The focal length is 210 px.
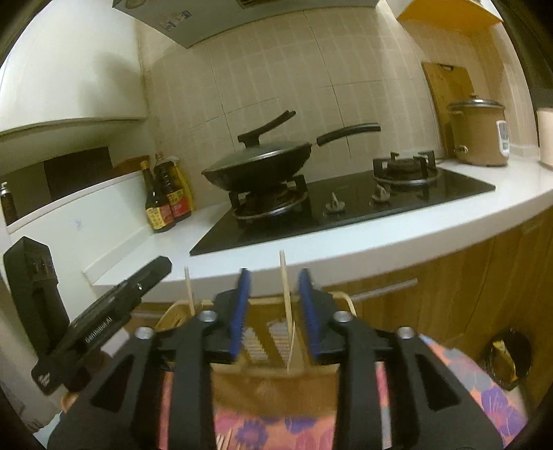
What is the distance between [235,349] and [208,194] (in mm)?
901

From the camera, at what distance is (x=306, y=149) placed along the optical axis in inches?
19.86

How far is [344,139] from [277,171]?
437 millimetres

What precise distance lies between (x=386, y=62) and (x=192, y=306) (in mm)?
1020

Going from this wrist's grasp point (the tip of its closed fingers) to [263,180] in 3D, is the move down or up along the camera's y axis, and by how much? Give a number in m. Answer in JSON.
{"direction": "up", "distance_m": 0.144}

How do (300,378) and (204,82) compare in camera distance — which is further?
(204,82)

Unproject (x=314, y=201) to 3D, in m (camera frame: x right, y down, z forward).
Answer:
(0.096, -0.060, 0.521)

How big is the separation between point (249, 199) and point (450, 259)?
51.9 centimetres

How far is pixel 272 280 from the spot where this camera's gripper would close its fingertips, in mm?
186

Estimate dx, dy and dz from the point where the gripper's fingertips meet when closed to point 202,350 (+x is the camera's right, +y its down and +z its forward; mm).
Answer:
(-25, 5, -71)

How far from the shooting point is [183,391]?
0.040 meters

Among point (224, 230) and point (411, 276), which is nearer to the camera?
point (411, 276)

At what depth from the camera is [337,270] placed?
293 mm

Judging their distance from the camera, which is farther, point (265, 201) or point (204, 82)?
point (204, 82)

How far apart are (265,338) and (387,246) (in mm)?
203

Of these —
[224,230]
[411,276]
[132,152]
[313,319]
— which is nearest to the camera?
[313,319]

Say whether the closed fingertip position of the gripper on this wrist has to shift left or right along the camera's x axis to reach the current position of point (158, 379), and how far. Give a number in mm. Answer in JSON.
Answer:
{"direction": "left", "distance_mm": 41}

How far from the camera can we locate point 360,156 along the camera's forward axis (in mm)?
775

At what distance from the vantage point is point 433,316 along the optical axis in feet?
1.112

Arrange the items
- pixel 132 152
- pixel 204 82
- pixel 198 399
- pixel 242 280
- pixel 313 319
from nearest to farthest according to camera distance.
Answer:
1. pixel 198 399
2. pixel 313 319
3. pixel 242 280
4. pixel 204 82
5. pixel 132 152

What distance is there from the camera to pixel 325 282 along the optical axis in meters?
0.302

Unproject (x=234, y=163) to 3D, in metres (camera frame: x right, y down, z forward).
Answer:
(-0.090, -0.135, 0.446)

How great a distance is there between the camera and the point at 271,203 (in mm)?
548

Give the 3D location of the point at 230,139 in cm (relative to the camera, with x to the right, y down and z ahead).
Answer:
(-18.5, -35.0, 80.4)

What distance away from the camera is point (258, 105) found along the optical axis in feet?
2.430

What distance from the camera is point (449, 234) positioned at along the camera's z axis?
25.0cm

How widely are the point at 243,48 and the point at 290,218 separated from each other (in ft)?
2.475
